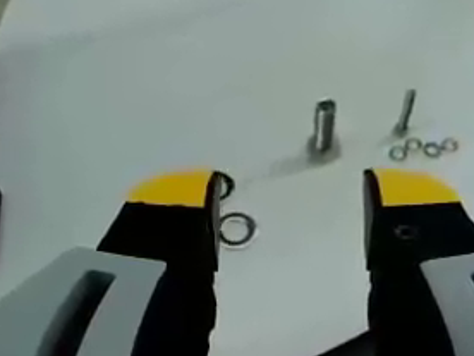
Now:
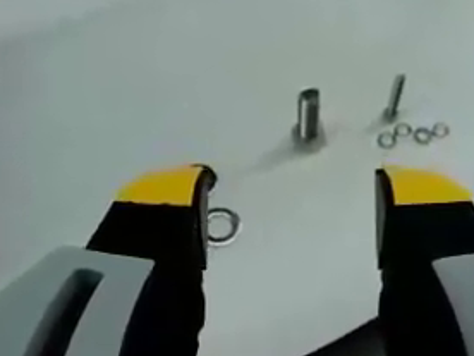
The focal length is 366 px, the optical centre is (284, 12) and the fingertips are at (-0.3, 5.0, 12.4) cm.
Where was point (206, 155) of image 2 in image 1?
[223, 166]
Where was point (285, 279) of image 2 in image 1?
[298, 283]
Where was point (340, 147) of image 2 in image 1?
[353, 158]
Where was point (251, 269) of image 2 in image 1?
[264, 273]
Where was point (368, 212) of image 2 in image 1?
[358, 214]
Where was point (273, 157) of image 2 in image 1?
[289, 165]
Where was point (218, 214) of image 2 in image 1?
[234, 219]
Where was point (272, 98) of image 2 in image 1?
[285, 111]
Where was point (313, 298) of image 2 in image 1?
[324, 302]
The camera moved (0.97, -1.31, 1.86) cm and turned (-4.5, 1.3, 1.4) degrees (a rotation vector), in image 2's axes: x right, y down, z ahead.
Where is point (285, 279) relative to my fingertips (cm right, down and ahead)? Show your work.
Same point in image 1: (298, 283)
Lens distortion: large, but it mostly cancels out here
With the camera's turn undone = (298, 283) rotated by (4.5, -1.3, -1.4) degrees = (295, 240)
Parallax in y = 240 - 279 = -39 px
Pixels from centre = 240 - 12 = 228 px
Depth = (focal length * move down - pixels from centre * move ahead) / parallax = (366 * (-1.31) - 228 * 1.86) / (-39) = (-479.46 - 424.08) / (-39) = -903.54 / (-39) = 23.2 cm
Right of the camera ~ 0.1 cm
Down from the camera ~ 21.1 cm
Offset = (right, down, depth) - fingertips = (0.1, 21.1, 23.2) - (-0.3, 5.0, 12.4) = (0.4, 16.1, 10.8) cm
Between the fingers? no
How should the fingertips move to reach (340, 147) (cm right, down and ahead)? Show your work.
Same point in image 1: (353, 158)
Lens distortion: too large to triangulate
Depth ~ 32.7 cm
Right of the camera ~ 5.4 cm
Down from the camera ~ 12.8 cm
Offset = (right, down, depth) - fingertips = (5.4, 12.8, 32.7) - (-0.3, 5.0, 12.4) = (5.7, 7.8, 20.3) cm
Between the fingers? no
